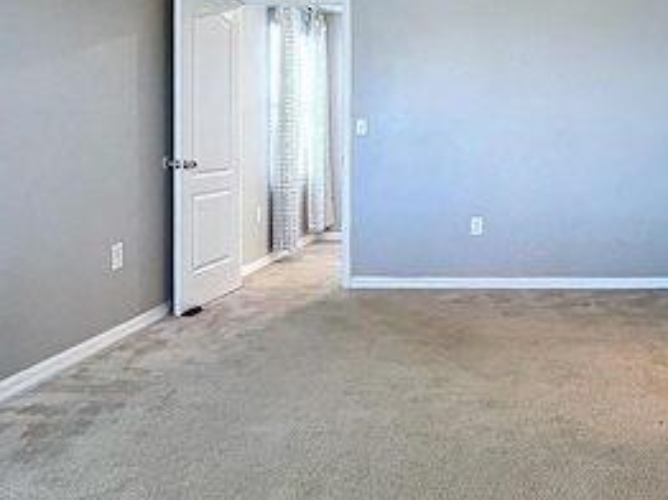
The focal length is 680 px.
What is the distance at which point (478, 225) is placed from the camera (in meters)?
4.68

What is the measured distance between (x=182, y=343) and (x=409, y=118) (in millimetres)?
1970

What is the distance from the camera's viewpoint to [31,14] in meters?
3.20

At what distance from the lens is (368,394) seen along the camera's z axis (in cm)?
298

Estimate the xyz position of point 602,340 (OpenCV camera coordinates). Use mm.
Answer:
(1383, 473, 3407)

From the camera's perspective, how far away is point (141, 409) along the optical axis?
3.03 metres

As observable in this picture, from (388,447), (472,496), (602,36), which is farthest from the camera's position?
(602,36)

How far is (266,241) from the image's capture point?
6.29 m

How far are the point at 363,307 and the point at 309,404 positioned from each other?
153 centimetres

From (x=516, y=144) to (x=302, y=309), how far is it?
5.71 feet

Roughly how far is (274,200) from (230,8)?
210 cm

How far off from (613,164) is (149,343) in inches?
116

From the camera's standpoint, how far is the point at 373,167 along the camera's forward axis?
4792 mm

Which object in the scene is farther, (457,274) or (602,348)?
(457,274)

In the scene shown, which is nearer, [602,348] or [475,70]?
[602,348]

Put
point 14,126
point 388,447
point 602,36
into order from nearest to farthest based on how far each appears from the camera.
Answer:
point 388,447, point 14,126, point 602,36

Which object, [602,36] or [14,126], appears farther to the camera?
[602,36]

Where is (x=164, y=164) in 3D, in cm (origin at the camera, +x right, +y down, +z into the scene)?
(-93, -53, 435)

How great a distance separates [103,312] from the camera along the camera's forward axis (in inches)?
154

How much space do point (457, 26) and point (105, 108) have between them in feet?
7.18

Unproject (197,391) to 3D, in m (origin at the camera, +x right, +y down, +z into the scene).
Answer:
(-0.50, 0.55, 3.18)

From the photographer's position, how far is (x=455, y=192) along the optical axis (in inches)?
184

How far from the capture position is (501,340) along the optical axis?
3533 mm
